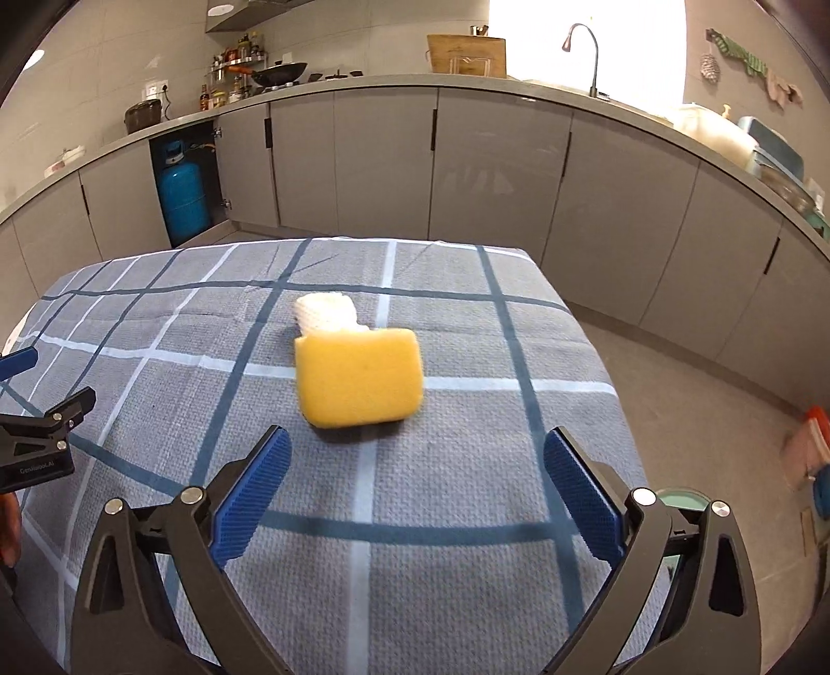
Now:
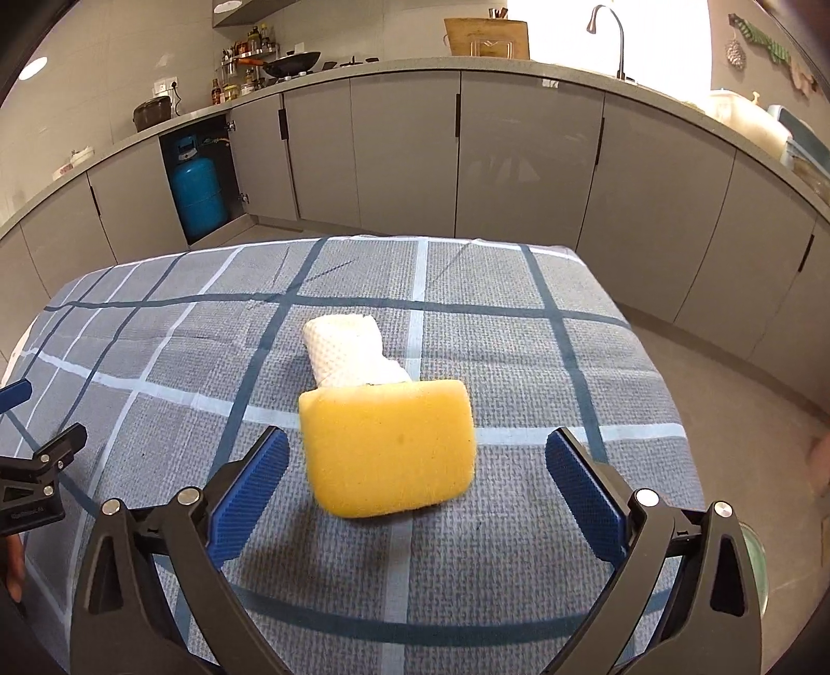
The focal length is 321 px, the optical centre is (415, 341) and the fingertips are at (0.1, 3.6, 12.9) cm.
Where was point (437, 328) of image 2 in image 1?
[400, 307]
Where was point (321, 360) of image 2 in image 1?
[308, 326]
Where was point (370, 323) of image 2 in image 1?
[347, 300]
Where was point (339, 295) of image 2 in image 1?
[322, 283]
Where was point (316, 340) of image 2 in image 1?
[304, 311]
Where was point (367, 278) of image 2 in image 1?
[345, 270]
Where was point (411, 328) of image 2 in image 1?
[379, 307]
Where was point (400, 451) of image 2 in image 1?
[366, 376]
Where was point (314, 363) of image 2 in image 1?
[302, 329]
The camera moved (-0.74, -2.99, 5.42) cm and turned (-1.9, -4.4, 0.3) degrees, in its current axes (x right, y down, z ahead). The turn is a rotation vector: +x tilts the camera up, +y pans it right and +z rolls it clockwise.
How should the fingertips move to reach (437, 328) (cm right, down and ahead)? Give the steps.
Match in image 1: (400, 307)
Lens distortion: small
Without the rotation = (400, 307) rotated by (1.9, 4.4, -0.3) degrees = (424, 296)
Parallax in y = 296 - 328 = -32 px
Pixels from centre = 296 - 341 = -45 px
Depth = (focal length × move down - pixels from centre × move ahead) / parallax = (321 × (-2.99) - (-45) × 5.42) / (-32) = (-959.79 - (-243.9)) / (-32) = -715.89 / (-32) = 22.4 cm
Right of the camera = (x - centre x) × depth / focal length = (437 - 415) × 22.4 / 321 = 1.5 cm
Down from the camera = (y - centre y) × depth / focal length = (328 - 341) × 22.4 / 321 = -0.9 cm
Offset = (right, down, depth) - fingertips = (1.5, -0.9, 22.4) - (0.1, 3.6, 12.9) = (1.4, -4.5, 9.5) cm
Between the fingers? no
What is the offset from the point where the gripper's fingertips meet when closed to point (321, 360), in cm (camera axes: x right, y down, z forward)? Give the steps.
Match in image 1: (308, 326)
Lens distortion: small
Without the rotation = (308, 326) rotated by (1.9, 4.4, -0.3) degrees = (334, 316)
Parallax in y = 316 - 360 = -44 px
Pixels from centre = 316 - 341 = -25 px
Depth = (focal length × move down - pixels from centre × move ahead) / parallax = (321 × (-2.99) - (-25) × 5.42) / (-44) = (-959.79 - (-135.5)) / (-44) = -824.29 / (-44) = 18.7 cm
Right of the camera ≈ -5.7 cm
Down from the camera ≈ 1.2 cm
Offset = (right, down, depth) - fingertips = (-5.7, 1.2, 18.7) - (0.1, 3.6, 12.9) = (-5.8, -2.4, 5.8) cm
Between the fingers? no
